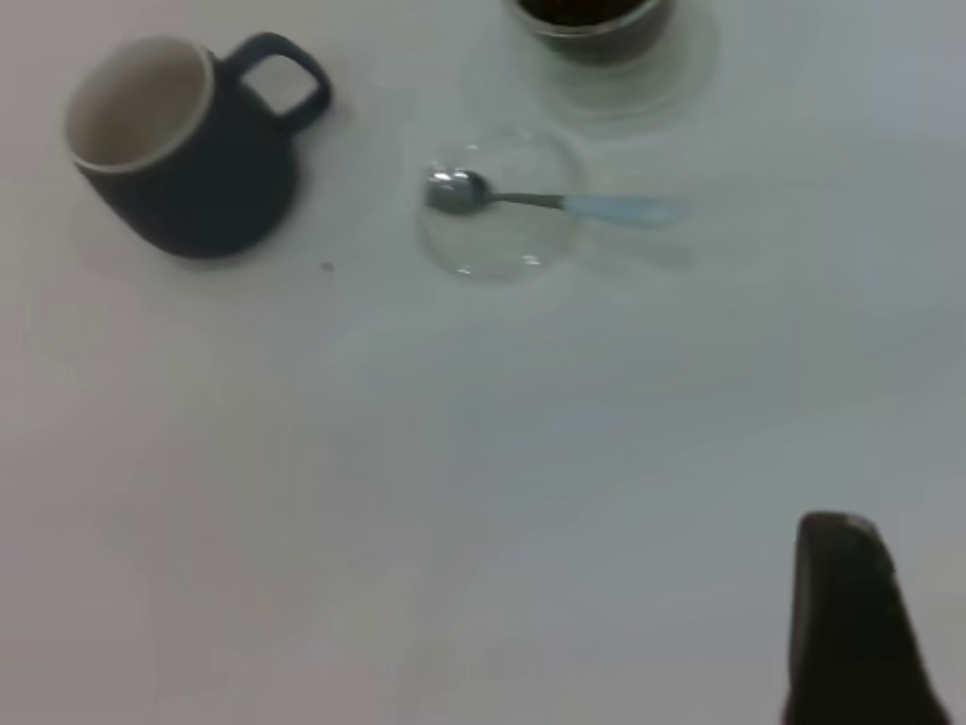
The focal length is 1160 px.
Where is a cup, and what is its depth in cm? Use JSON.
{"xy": [182, 153], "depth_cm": 53.0}
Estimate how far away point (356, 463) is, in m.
0.531
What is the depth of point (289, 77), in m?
0.651
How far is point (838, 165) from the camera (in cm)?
54.6
